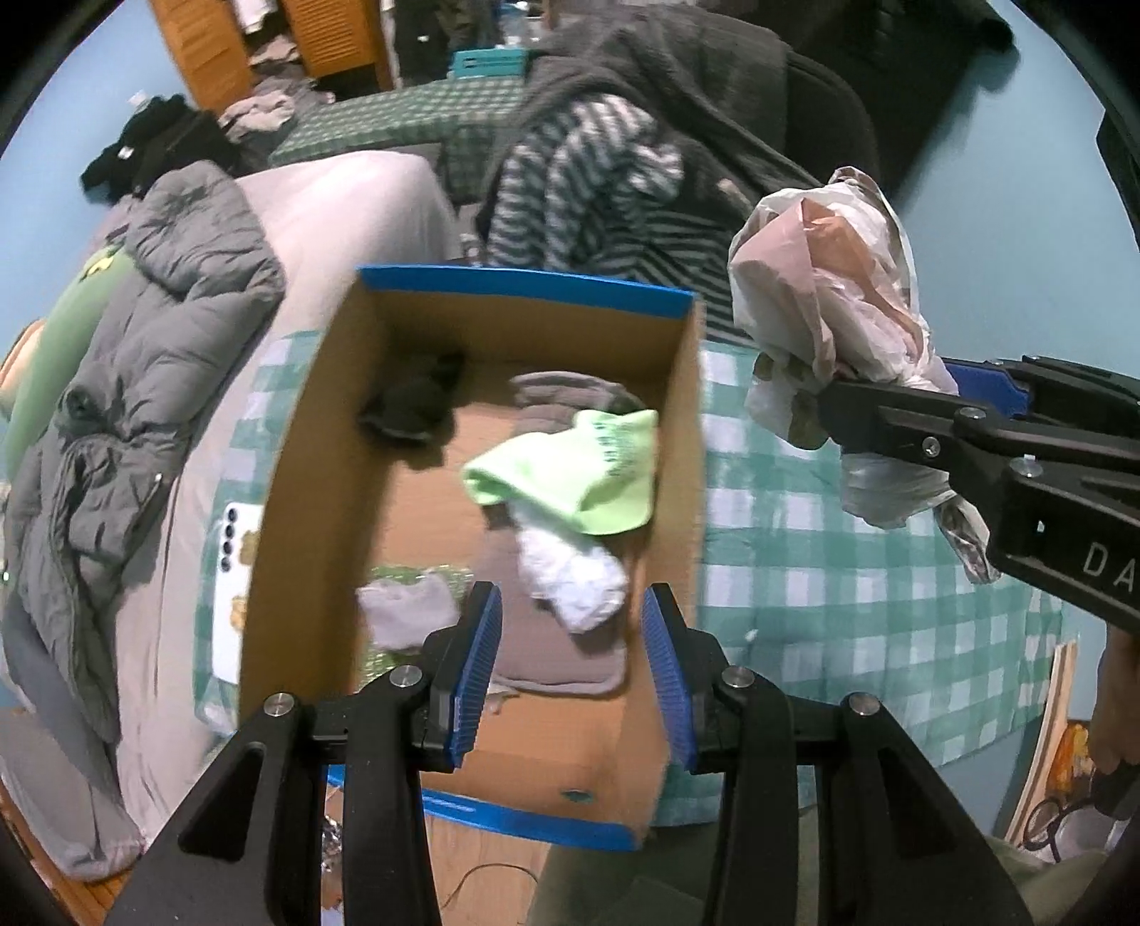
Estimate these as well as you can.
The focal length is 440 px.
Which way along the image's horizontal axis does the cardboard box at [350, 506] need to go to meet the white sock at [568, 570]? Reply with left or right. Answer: right
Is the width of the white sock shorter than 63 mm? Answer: yes
